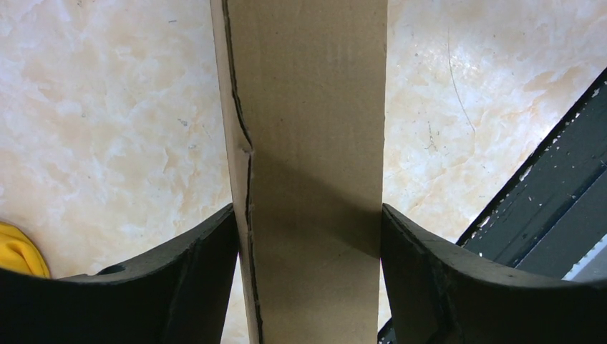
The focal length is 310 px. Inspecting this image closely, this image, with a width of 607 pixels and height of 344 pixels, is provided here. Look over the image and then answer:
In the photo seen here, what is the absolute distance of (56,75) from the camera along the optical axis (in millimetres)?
291

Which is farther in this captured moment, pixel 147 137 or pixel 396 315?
pixel 147 137

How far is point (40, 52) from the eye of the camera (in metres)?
0.286

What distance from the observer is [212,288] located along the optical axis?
0.107 meters

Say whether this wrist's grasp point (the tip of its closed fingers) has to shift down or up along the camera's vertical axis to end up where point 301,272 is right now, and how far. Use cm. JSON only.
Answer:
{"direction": "down", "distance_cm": 2.3}

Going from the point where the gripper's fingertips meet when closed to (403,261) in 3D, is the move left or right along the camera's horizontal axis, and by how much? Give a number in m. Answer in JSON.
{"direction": "right", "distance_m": 0.033}

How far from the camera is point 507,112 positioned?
0.980 feet

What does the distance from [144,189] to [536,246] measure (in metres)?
0.424

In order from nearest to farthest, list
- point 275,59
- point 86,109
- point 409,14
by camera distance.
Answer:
point 275,59, point 409,14, point 86,109

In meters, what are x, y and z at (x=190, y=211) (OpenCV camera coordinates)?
(-0.126, 0.042, 0.329)

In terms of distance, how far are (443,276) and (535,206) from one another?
322 millimetres

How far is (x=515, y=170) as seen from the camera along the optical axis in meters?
0.315

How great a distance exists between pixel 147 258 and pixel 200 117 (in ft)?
0.781

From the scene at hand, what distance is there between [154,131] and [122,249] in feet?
0.463

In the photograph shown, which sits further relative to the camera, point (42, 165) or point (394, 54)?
point (42, 165)

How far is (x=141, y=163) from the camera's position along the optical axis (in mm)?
315

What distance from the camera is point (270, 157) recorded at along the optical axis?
0.116 metres

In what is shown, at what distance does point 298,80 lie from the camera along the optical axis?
0.110 meters

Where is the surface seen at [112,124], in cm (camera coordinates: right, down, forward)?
(-19.4, -4.7, 30.4)

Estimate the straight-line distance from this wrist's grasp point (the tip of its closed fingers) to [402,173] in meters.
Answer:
0.194

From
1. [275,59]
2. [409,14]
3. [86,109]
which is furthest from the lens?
[86,109]

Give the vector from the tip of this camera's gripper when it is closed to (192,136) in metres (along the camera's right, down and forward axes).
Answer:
(-0.115, -0.055, 0.158)

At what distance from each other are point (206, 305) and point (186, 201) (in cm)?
24.5

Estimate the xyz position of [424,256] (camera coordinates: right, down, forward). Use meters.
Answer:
(0.033, 0.024, 0.088)

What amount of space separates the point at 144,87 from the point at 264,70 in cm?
23.9

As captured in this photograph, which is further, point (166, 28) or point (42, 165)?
point (42, 165)

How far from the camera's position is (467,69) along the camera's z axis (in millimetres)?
288
